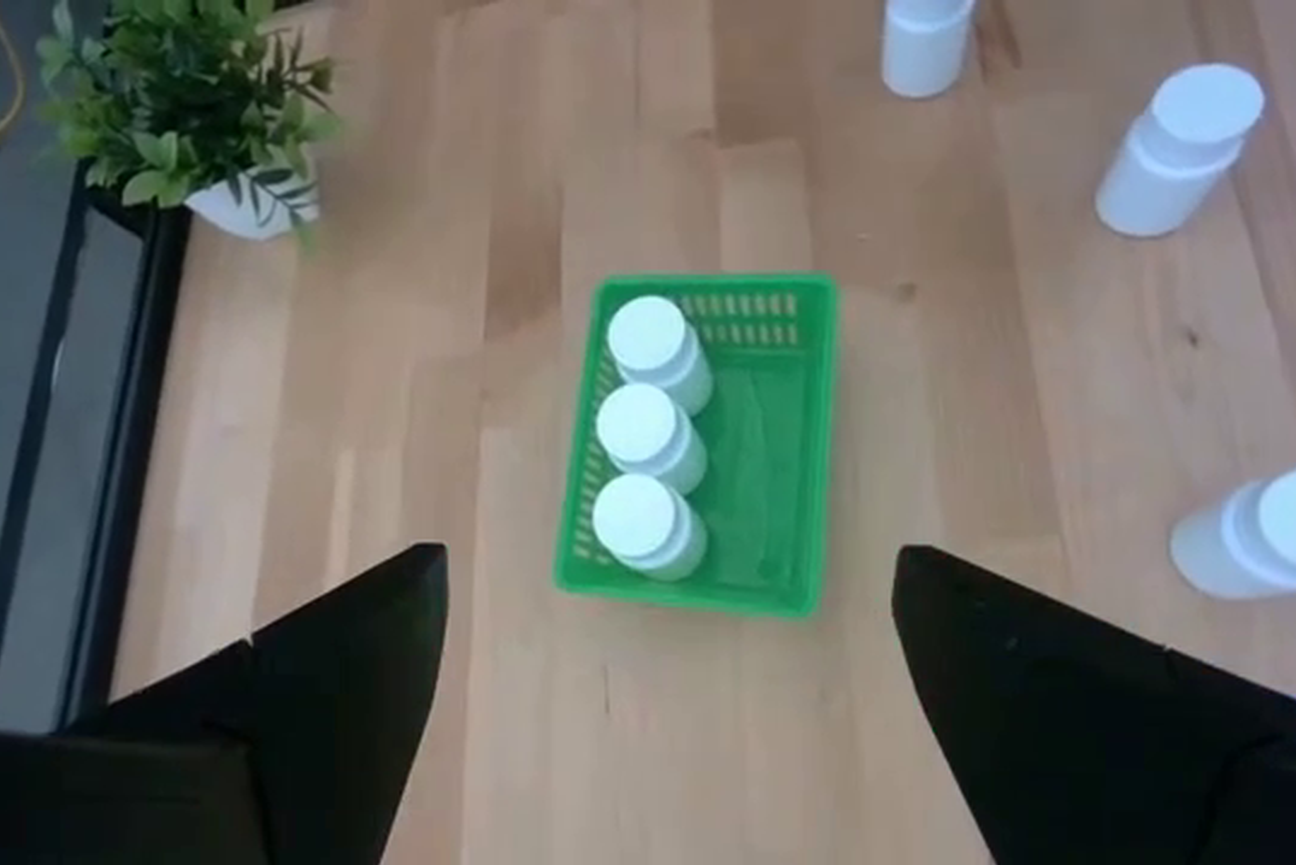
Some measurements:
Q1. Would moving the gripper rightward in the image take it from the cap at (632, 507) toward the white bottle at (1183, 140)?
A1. Yes.

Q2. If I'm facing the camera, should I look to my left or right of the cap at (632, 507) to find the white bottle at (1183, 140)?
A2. Left.

